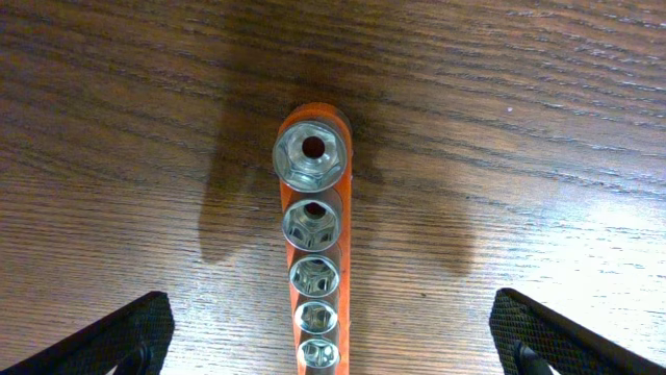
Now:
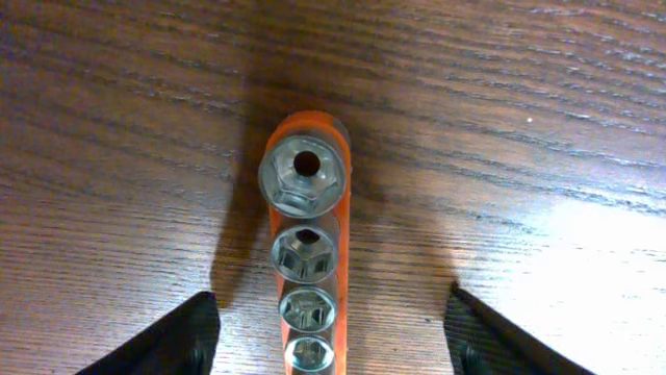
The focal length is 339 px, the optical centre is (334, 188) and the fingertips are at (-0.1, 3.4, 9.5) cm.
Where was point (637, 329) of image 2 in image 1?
[617, 303]
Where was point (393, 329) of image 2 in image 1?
[392, 304]
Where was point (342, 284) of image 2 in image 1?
[345, 256]
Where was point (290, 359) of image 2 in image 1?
[299, 322]
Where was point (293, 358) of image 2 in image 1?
[301, 321]
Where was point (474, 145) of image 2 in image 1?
[461, 132]
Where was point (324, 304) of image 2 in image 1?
[329, 272]
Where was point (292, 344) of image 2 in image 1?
[301, 308]
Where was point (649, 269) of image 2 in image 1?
[625, 245]
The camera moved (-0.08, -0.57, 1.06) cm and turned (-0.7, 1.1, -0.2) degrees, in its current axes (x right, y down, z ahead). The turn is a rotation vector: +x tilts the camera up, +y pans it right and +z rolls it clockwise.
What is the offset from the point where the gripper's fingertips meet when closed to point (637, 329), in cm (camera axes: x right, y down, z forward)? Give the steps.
In image 1: (617, 303)
Lens distortion: small
Without the rotation = (617, 303) rotated by (0.7, -1.1, 0.2) degrees = (605, 298)
Parallax in x = 605 - 637 = -32 px
Pixels from centre = 605 - 334 = 271 px
Depth = (focal length · move right - pixels from centre · move ahead) / parallax = (339 · (-0.08) - 271 · 1.06) / (-32) = (-27.12 - 287.26) / (-32) = -314.38 / (-32) = 9.8 cm
Right of the camera = (x - centre x) · depth / focal length = (637 - 334) · 9.8 / 339 = 8.8 cm
Down from the camera = (y - centre y) · depth / focal length = (329 - 188) · 9.8 / 339 = 4.1 cm
From the fingertips = (right, down, depth) - fingertips = (8.8, 4.1, 9.8) - (-0.1, 3.4, 9.5) = (8.9, 0.7, 0.3) cm
Between the fingers? no
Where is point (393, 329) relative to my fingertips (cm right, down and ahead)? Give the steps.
In image 1: (392, 304)
Lens distortion: small
Without the rotation = (392, 304) rotated by (0.7, -1.1, 0.2) degrees = (385, 299)
Parallax in y = 299 - 329 = -30 px
Pixels from centre = 299 - 188 = 111 px
Depth = (focal length · move down - pixels from centre · move ahead) / parallax = (339 · (-0.57) - 111 · 1.06) / (-30) = (-193.23 - 117.66) / (-30) = -310.89 / (-30) = 10.4 cm
Right of the camera = (x - centre x) · depth / focal length = (393 - 334) · 10.4 / 339 = 1.8 cm
Down from the camera = (y - centre y) · depth / focal length = (329 - 188) · 10.4 / 339 = 4.3 cm
From the fingertips = (right, down, depth) - fingertips = (1.8, 4.3, 10.4) - (-0.1, 3.4, 9.5) = (1.9, 0.9, 0.9) cm
Between the fingers? maybe
